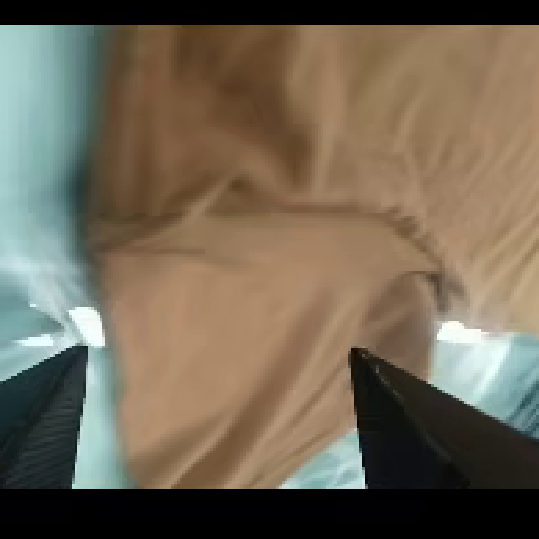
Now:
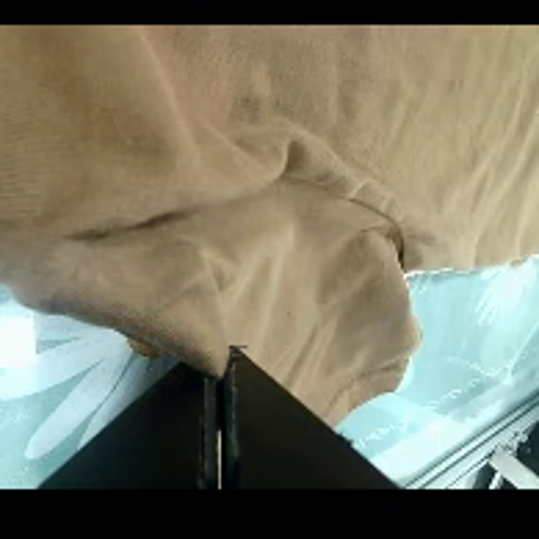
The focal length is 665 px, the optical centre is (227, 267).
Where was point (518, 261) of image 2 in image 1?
[501, 332]
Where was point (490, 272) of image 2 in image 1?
[479, 335]
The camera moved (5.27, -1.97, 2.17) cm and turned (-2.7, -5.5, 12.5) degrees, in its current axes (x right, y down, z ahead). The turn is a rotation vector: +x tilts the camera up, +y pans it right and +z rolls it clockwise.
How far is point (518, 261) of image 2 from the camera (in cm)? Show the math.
Same point in image 1: (501, 332)
Lens distortion: small
Without the rotation = (501, 332) rotated by (2.7, 5.5, -12.5) degrees = (583, 232)
Parallax in x = 583 − 518 = 65 px
Pixels from centre = 583 − 227 = 356 px
Depth = (focal length × move right − pixels from centre × move ahead) / parallax = (665 × 5.27 − 356 × 2.17) / 65 = (3504.55 − 772.52) / 65 = 2732.03 / 65 = 42.0 cm
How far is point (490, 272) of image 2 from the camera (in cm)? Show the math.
Same point in image 1: (479, 335)
Lens distortion: small
Without the rotation = (479, 335) rotated by (2.7, 5.5, -12.5) degrees = (560, 240)
Parallax in x = 560 − 490 = 70 px
Pixels from centre = 560 − 227 = 333 px
Depth = (focal length × move right − pixels from centre × move ahead) / parallax = (665 × 5.27 − 333 × 2.17) / 70 = (3504.55 − 722.61) / 70 = 2781.94 / 70 = 39.7 cm
